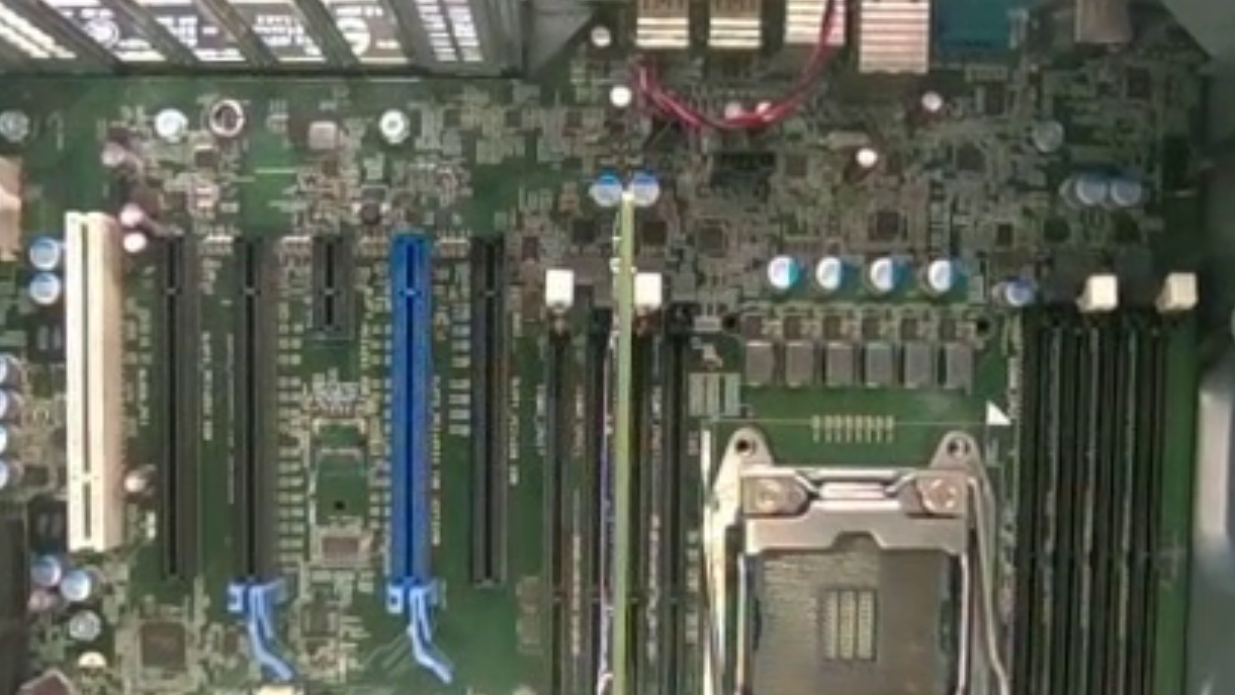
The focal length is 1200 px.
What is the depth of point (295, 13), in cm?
26.3
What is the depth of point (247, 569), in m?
0.310
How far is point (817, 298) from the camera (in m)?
0.312
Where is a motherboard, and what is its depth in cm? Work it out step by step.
Pixel: (480, 447)
Opposite edges: (29, 533), (1188, 514)
Size in the image = sqrt((1188 - 29)**2 + (533 - 514)**2) = 1159 px
Actual size ~ 30.6 cm
Depth = focal length * actual size / size in the image = 1200 * 30.6 / 1159 = 31.7 cm
